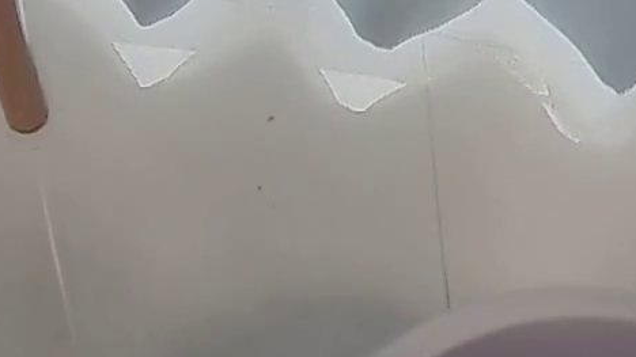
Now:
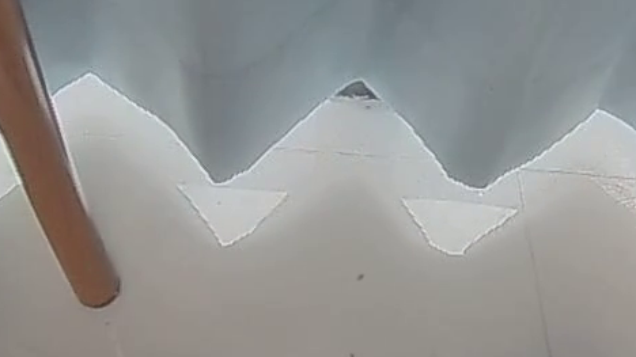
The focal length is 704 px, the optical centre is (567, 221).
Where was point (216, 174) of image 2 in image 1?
[142, 17]
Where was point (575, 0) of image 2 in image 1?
out of view
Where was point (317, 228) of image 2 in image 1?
[232, 76]
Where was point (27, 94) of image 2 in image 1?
out of view
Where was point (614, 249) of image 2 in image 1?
[506, 117]
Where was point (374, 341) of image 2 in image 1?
[281, 182]
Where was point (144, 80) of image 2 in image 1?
out of view
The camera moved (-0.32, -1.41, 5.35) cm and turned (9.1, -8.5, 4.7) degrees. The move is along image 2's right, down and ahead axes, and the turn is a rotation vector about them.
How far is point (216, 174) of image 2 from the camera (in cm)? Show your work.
In image 1: (142, 17)
Lens distortion: too large to triangulate
Depth ≈ 44.4 cm
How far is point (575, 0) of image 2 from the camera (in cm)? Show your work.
In image 1: out of view, so can't triangulate
Depth ≈ 39.9 cm
